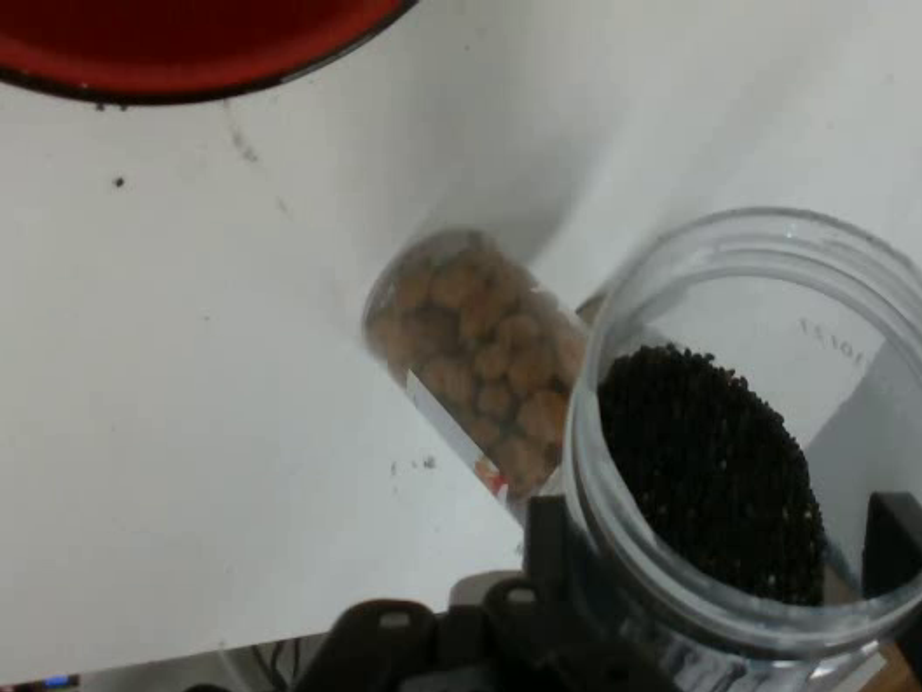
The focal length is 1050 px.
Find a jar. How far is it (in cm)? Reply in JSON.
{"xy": [482, 348], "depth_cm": 34.8}
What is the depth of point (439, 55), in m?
0.324
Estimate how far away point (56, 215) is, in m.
0.279
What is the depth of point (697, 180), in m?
0.456
